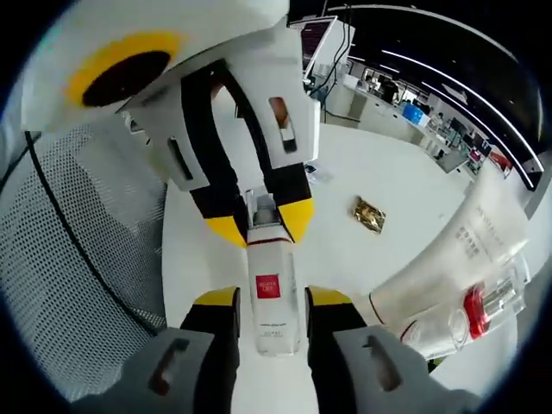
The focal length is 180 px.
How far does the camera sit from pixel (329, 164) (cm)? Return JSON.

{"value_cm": 36.1}

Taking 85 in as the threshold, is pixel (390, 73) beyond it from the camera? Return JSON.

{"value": true}

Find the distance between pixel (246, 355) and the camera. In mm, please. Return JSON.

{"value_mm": 120}

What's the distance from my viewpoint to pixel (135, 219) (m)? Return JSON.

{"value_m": 0.186}

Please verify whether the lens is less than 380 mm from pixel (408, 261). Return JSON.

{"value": true}

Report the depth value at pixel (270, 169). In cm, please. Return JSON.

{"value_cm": 9.0}

